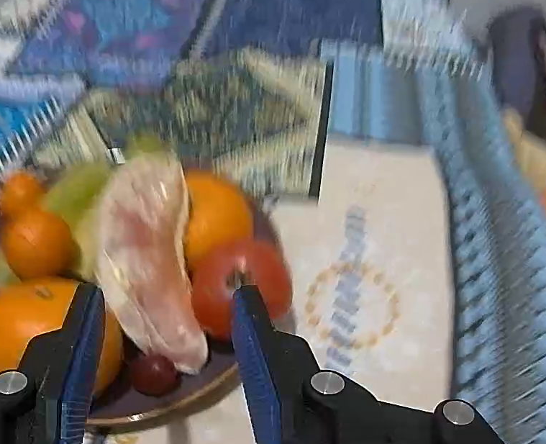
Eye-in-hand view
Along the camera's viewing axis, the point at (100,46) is 0.445 meters out.
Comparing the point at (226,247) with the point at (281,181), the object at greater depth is the point at (281,181).
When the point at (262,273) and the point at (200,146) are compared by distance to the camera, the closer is the point at (262,273).
